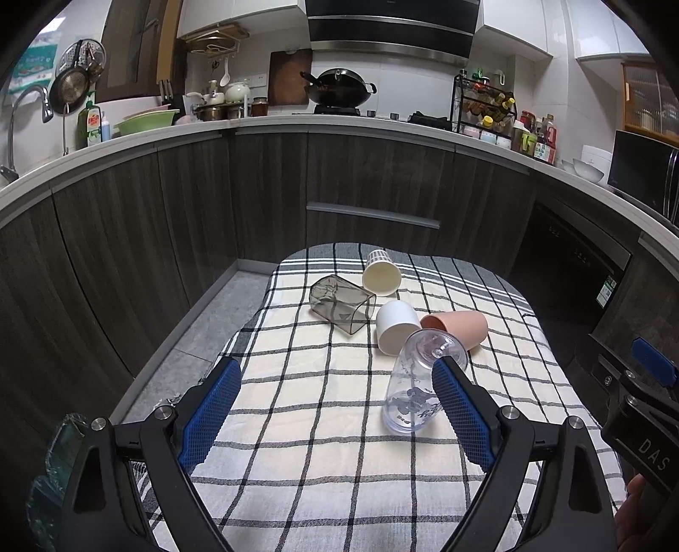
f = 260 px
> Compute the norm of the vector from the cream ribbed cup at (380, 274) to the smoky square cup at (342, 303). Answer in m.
0.128m
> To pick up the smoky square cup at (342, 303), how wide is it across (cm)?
7.5cm
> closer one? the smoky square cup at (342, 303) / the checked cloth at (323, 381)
the checked cloth
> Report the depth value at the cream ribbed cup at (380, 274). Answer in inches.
19.2in
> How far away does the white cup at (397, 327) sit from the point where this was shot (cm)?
35.1cm
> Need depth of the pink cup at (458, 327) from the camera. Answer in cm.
34.7cm
